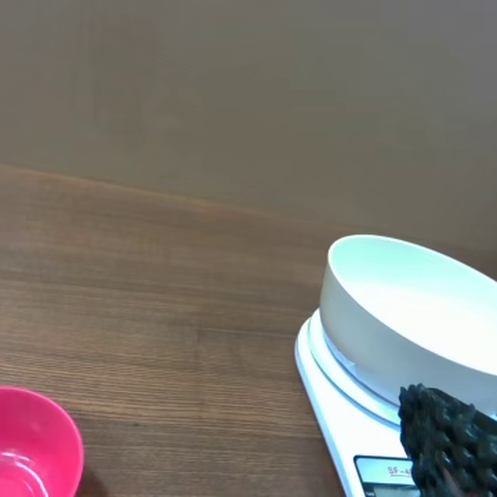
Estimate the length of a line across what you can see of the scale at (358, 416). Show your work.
Actual size ≈ 4.6 cm
Edge pixels: (318, 422), (381, 397)
Size in the image = √((381 − 318)² + (422 − 397)²) = 68 px
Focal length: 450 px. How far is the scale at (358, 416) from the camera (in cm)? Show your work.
Depth = focal length × actual size ÷ size in the image = 450 × 4.6 ÷ 68 = 30.4 cm
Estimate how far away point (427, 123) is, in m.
0.60
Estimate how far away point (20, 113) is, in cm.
54.5
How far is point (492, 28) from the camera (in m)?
0.55
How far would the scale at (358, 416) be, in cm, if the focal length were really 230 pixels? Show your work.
Depth = focal length × actual size ÷ size in the image = 230 × 4.6 ÷ 68 = 15.6 cm
